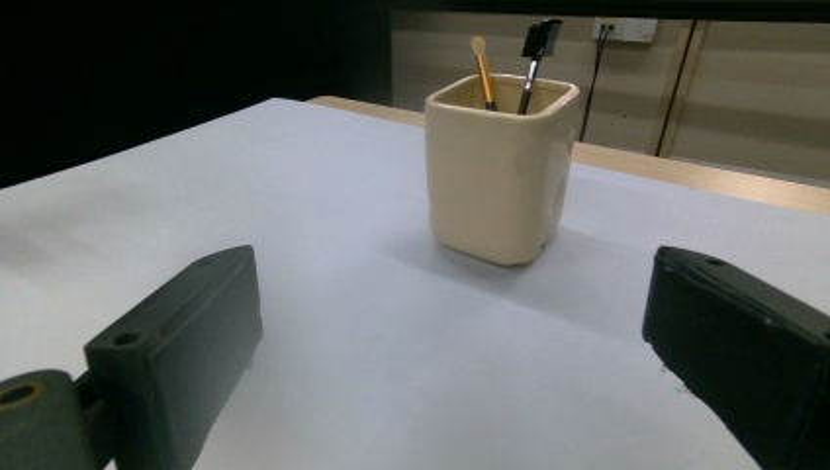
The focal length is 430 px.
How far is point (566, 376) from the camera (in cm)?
22.5
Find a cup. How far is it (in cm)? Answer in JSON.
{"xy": [496, 151], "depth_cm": 24.9}
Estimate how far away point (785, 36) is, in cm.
109.5
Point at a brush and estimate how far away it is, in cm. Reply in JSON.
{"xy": [541, 42], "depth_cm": 28.6}
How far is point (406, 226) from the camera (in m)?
0.353
